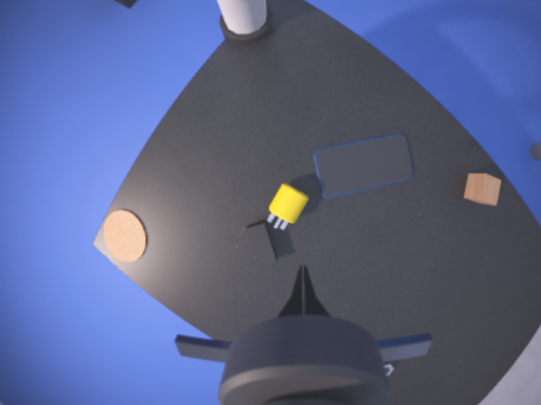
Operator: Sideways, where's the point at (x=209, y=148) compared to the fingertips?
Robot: For the point at (x=209, y=148): 0.142 m to the left.
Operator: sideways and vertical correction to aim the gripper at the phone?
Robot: Needs 0.096 m to the right and 0.026 m up to point at the phone.
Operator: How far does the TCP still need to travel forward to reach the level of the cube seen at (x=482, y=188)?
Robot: That'd be 0.208 m.
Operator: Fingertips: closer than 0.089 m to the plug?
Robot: No.
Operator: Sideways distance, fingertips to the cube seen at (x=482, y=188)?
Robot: 0.315 m to the right to line up with the cube seen at (x=482, y=188).
